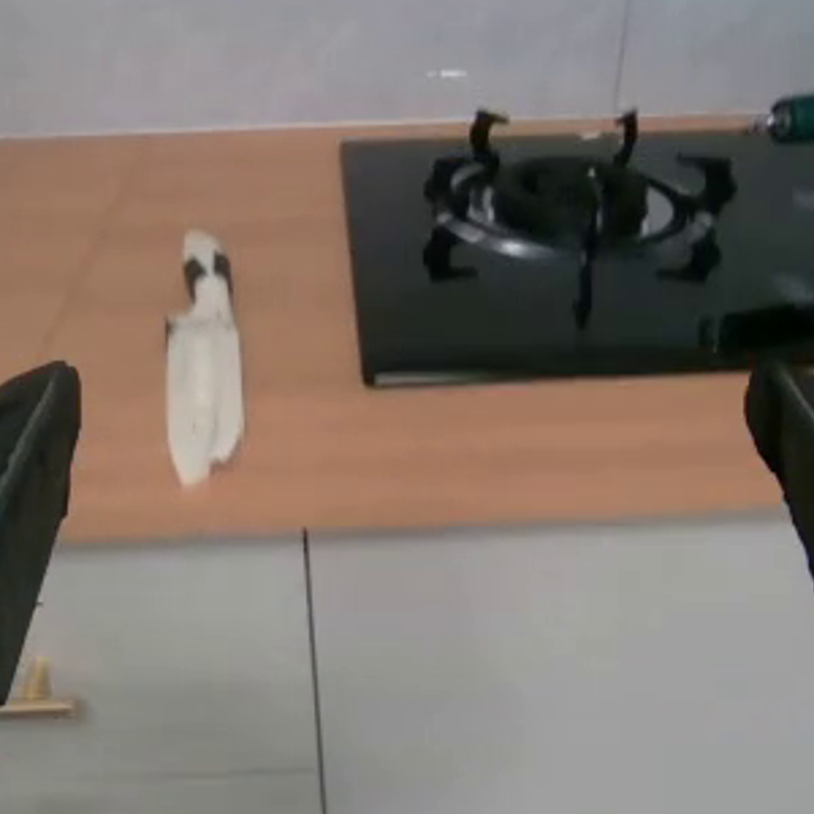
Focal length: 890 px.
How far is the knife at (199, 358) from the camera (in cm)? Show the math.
Actual size ≈ 4.2 cm
Endpoints: (166, 358), (240, 358)
Apparent size = 240 - 166 = 74 px
Depth = focal length * actual size / apparent size = 890 * 4.2 / 74 = 50.5 cm
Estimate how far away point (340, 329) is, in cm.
54.7
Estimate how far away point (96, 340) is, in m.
0.542
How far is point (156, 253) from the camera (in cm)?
63.6
